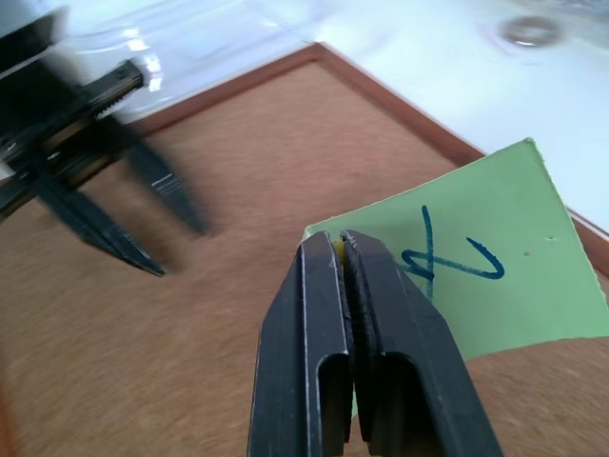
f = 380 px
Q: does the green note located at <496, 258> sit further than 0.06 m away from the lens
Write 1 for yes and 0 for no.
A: 1
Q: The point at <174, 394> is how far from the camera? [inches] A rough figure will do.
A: 6 in
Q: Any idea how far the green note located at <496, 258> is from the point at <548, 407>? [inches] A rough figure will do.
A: 4 in
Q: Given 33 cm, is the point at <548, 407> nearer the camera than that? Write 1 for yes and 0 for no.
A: 1
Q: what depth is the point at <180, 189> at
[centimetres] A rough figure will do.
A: 20 cm
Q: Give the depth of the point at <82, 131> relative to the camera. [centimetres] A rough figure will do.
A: 18 cm
